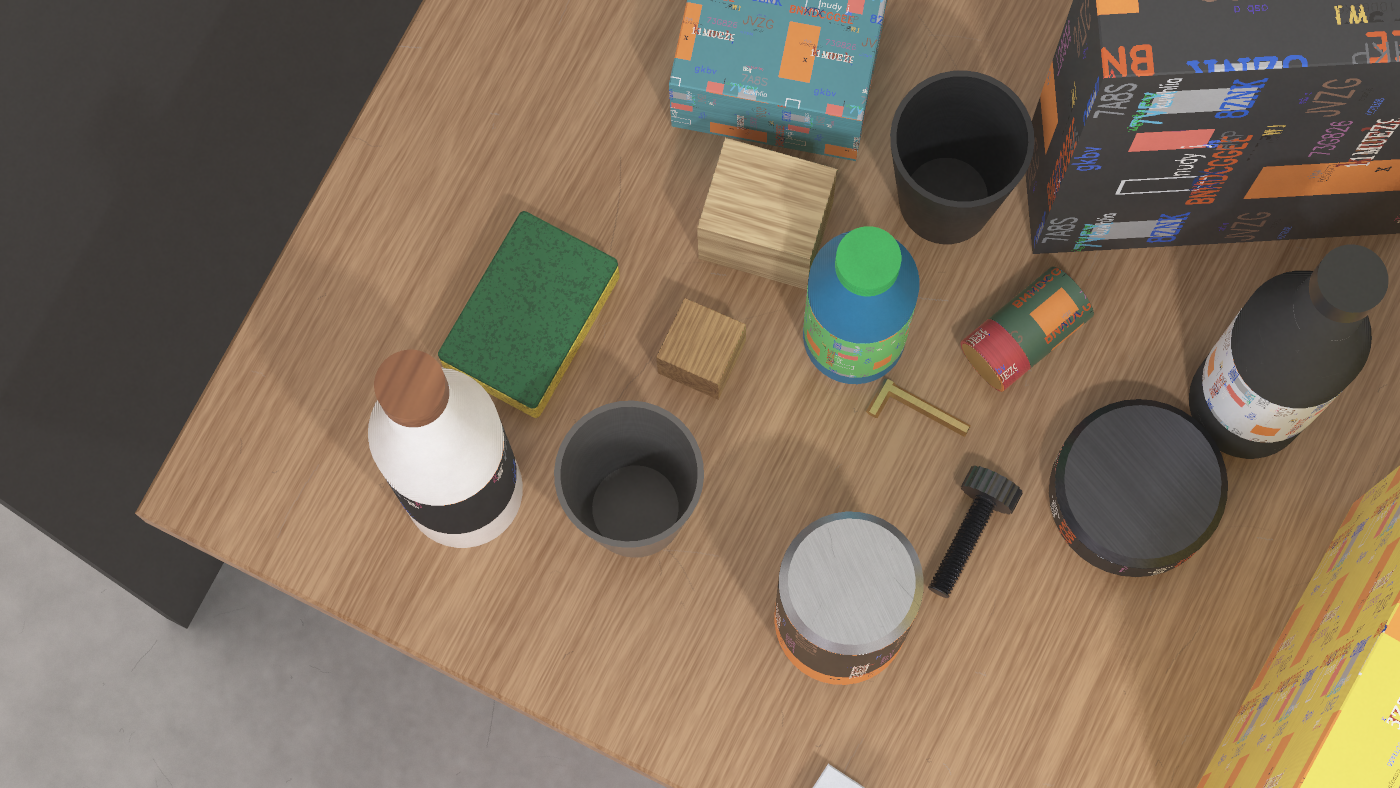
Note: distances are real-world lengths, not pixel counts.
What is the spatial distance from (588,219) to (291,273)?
0.510 feet

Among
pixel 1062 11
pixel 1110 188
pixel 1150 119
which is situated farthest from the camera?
pixel 1062 11

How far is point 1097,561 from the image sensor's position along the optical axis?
1301mm

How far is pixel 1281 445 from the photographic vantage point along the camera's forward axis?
4.295 ft

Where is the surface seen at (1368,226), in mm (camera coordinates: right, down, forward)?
(340, -85, 1340)

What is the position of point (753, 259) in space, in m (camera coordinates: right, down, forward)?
(0.027, -0.068, 1.328)

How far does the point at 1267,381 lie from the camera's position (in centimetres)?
119.7

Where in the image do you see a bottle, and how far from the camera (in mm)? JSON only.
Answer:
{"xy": [443, 450], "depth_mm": 1161}

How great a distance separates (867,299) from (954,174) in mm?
163

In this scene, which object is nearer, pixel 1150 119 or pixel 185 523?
pixel 1150 119

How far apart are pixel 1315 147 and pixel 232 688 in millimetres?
1273

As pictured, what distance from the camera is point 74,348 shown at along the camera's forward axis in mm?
1663

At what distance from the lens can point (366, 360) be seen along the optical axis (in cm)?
134.7

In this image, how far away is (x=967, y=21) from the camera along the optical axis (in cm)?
138.5

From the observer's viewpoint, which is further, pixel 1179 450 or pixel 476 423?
pixel 1179 450

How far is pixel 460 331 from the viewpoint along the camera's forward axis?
4.333ft

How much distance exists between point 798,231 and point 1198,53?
0.264m

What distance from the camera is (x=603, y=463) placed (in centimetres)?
130.9
